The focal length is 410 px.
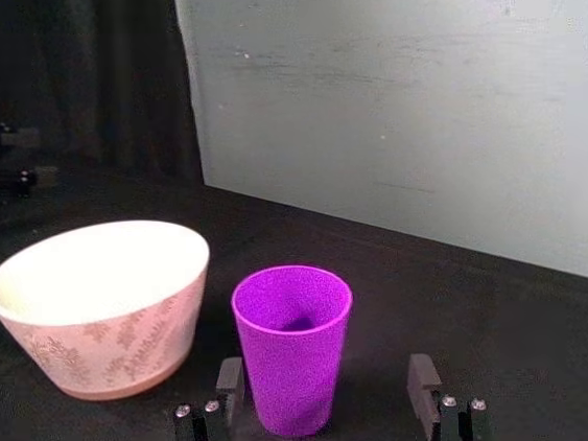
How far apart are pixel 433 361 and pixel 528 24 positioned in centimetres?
54.4

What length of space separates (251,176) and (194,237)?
2.277ft

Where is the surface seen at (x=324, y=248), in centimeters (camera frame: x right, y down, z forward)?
(3.3, 3.0, 45.2)

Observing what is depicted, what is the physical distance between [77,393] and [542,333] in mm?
337

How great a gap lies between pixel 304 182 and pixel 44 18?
0.61 m

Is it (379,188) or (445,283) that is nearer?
(445,283)

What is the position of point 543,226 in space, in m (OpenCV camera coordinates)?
(0.415, 0.010, 0.674)

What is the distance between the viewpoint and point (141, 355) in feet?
0.79

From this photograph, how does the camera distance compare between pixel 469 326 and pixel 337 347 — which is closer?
pixel 337 347

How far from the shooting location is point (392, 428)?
25.0 centimetres

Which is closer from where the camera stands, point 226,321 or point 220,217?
point 226,321

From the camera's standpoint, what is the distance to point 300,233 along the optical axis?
48.4 cm

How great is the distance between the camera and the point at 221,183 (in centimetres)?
105.6

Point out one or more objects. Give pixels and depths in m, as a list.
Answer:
- bowl (101, 301): 0.325 m
- cup (290, 348): 0.202 m

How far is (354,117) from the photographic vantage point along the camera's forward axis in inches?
31.16

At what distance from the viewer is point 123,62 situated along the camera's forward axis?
908 mm

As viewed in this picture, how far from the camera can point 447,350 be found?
307 mm

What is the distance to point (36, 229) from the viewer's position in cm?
50.3
